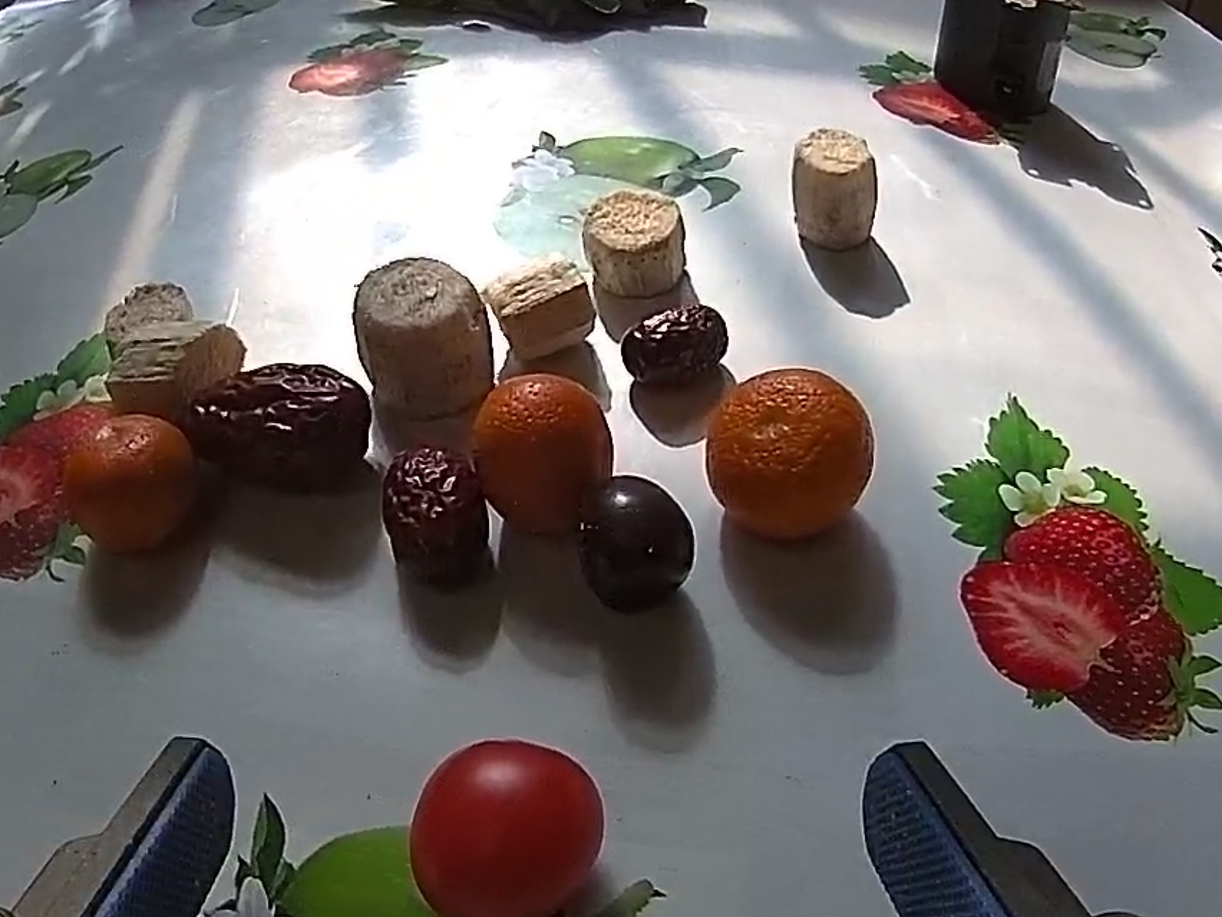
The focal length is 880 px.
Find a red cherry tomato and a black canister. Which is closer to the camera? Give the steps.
Red cherry tomato: pixel (507, 825), depth: about 12.3 cm
Black canister: pixel (1001, 9), depth: about 28.5 cm
Compare the depths: 12.3 < 28.5
Closer: red cherry tomato
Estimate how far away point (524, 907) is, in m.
0.123
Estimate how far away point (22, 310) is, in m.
0.263
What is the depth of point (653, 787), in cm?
15.1
